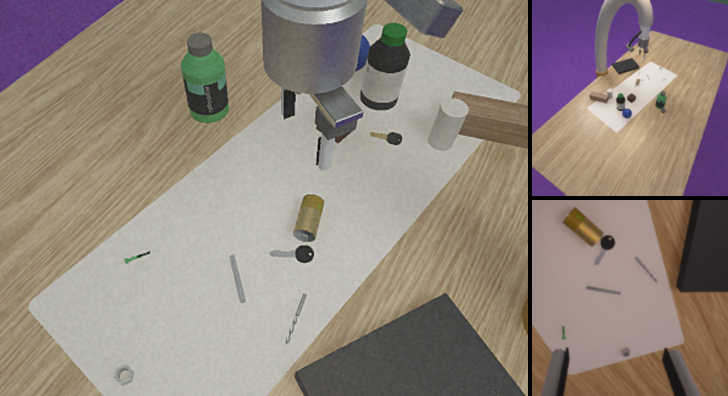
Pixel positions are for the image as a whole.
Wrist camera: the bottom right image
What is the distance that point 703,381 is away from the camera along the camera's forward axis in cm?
46.7

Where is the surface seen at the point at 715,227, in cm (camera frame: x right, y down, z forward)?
(11.0, -9.3, 25.6)

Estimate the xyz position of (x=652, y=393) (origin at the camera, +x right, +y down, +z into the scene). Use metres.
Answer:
(0.049, 0.221, 0.473)

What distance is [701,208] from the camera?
240 mm

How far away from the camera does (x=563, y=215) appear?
9.24 inches

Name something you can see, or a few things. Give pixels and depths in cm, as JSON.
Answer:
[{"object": "battery", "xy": [582, 227], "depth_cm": 22.4}, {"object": "nut", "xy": [624, 352], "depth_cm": 38.8}, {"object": "key", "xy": [605, 247], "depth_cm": 26.4}]

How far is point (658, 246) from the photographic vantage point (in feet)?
0.918

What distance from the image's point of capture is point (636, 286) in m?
0.311

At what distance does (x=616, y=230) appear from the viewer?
257mm

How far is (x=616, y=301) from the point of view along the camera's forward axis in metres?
0.321

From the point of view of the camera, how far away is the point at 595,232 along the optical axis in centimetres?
23.2
